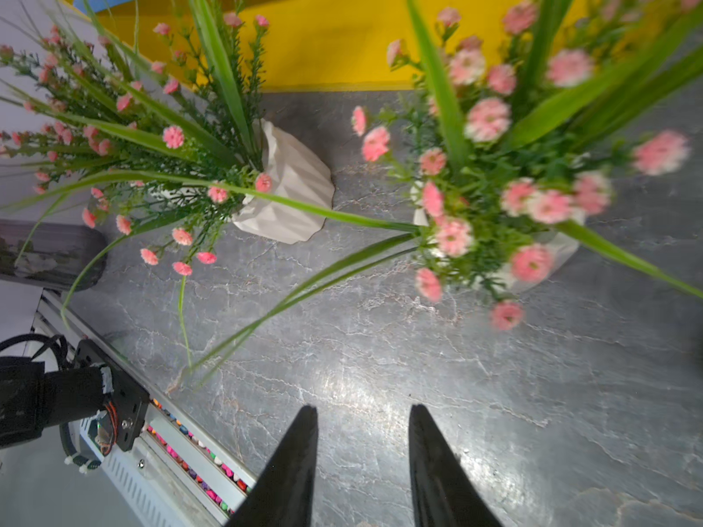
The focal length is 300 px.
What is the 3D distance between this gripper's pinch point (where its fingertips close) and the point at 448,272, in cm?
5.6

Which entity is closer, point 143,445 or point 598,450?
point 598,450

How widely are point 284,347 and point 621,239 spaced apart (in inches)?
11.05

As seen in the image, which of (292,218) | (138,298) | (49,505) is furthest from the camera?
(49,505)

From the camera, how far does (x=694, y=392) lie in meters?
0.16

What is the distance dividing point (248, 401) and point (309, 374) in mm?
81

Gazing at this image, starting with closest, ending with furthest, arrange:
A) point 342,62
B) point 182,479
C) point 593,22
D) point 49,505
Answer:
point 593,22
point 342,62
point 182,479
point 49,505

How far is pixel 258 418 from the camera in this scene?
0.986 ft

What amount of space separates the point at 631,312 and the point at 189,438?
426mm

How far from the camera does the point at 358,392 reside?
10.00 inches

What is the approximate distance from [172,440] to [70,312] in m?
0.34

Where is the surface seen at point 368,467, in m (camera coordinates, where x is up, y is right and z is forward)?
(-0.153, 0.014, 0.241)

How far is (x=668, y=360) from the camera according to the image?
6.55 inches

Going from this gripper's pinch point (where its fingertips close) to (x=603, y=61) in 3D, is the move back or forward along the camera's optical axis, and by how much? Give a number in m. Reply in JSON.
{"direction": "back", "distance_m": 0.017}

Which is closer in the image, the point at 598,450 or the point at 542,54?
the point at 542,54

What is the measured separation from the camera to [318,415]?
0.27 meters

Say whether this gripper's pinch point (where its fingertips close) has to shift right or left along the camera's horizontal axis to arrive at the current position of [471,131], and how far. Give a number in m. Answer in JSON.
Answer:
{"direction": "right", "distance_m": 0.032}

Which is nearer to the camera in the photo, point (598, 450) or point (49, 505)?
point (598, 450)

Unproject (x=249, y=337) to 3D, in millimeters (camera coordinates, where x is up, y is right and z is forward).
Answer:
(-73, -108, 321)

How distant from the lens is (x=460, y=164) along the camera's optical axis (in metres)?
0.10

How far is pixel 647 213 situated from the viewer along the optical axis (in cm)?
17.8

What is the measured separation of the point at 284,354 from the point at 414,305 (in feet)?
0.46

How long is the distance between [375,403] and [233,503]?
7.46 inches

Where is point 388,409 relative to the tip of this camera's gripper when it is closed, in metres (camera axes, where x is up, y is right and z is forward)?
(-0.061, 0.027, 0.144)

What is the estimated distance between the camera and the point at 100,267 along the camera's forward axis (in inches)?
19.36

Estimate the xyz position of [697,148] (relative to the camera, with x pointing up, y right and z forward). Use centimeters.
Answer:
(6.5, 21.0, 17.1)

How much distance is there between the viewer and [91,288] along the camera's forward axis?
501 millimetres
